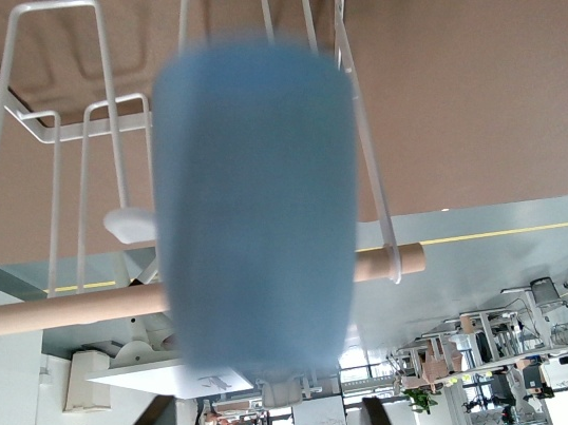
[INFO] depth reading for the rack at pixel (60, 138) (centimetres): 29.6
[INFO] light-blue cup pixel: (258, 211)
